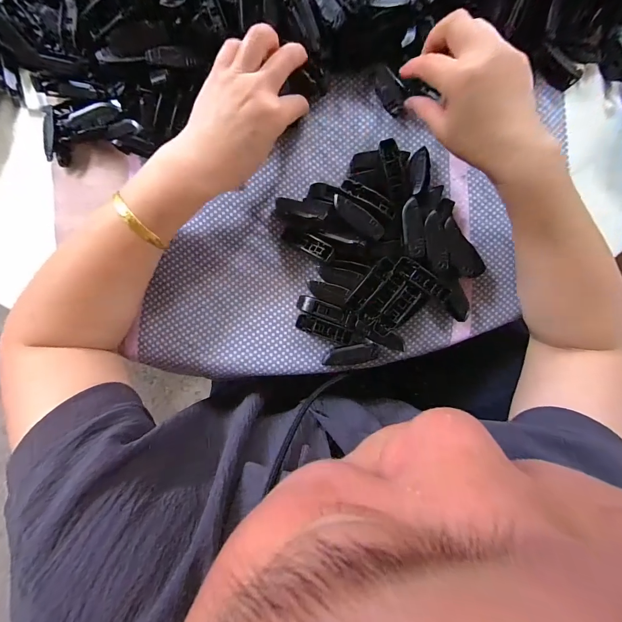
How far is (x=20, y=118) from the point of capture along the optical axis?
0.306 m

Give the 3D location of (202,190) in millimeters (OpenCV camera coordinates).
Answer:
(-87, -97, 257)

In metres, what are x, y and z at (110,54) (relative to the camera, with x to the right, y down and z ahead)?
(-0.166, -0.213, 0.266)

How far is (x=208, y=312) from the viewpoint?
1.039 feet

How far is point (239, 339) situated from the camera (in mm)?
319

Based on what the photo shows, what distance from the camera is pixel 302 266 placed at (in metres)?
0.319

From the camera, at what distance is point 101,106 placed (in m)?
0.285

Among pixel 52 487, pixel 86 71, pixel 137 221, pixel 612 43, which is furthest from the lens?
pixel 612 43

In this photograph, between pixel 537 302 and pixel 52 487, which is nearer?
pixel 52 487

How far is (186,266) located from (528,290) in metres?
0.331

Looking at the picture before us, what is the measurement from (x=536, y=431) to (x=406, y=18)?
36.6 cm

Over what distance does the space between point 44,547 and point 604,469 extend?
0.350 meters

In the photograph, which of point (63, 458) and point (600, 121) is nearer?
point (63, 458)

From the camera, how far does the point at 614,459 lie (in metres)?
0.229

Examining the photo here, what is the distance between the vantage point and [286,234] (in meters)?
0.315

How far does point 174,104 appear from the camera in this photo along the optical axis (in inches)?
11.08

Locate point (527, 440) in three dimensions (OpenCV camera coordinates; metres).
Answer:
(0.176, 0.105, 0.260)

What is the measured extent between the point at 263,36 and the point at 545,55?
0.902ft

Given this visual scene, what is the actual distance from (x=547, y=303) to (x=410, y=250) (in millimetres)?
133

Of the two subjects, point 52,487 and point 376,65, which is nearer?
point 52,487

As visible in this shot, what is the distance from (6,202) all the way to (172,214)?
0.203 metres

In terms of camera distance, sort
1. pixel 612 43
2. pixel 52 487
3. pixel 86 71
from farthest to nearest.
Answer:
pixel 612 43 → pixel 86 71 → pixel 52 487

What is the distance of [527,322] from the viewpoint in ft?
1.052
